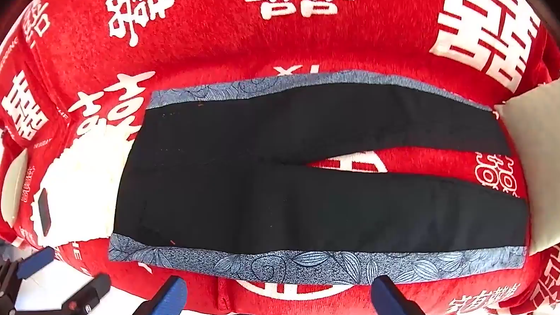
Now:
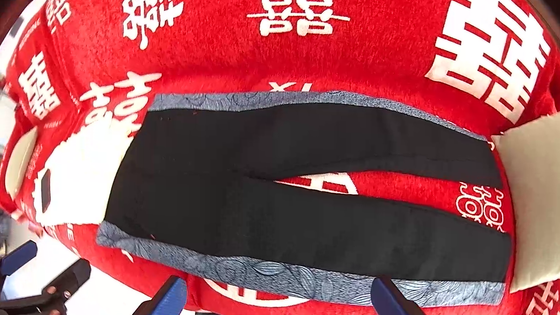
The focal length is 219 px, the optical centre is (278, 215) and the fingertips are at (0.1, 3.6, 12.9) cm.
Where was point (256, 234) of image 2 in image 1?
[289, 224]
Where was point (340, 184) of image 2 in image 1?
[369, 163]
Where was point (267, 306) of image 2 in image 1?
[310, 299]
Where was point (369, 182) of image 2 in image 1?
[396, 158]
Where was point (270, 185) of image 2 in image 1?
[298, 169]
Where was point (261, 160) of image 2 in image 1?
[282, 146]
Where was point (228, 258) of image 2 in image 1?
[266, 254]
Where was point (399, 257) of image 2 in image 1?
[435, 231]
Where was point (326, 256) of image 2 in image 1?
[368, 238]
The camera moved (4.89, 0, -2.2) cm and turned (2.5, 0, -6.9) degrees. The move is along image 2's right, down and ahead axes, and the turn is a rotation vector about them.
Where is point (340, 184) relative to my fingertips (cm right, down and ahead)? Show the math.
In image 1: (369, 163)
Lens distortion: too large to triangulate
Estimated depth ≈ 33.3 cm
Right of the camera ≈ 9.8 cm
Down from the camera ≈ -4.9 cm
Offset = (right, down, depth) − fingertips = (9.8, -4.9, 33.3) − (0.1, 3.6, 12.9) = (9.7, -8.5, 20.4) cm
Between the fingers? no
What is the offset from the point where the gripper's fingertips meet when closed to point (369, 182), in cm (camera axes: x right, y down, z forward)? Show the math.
In image 1: (396, 158)
Lens distortion: too large to triangulate
Estimated depth ≈ 32.8 cm
Right of the camera ≈ 14.7 cm
Down from the camera ≈ -5.3 cm
Offset = (right, down, depth) − fingertips = (14.7, -5.3, 32.8) − (0.1, 3.6, 12.9) = (14.6, -8.9, 19.9) cm
Between the fingers? no
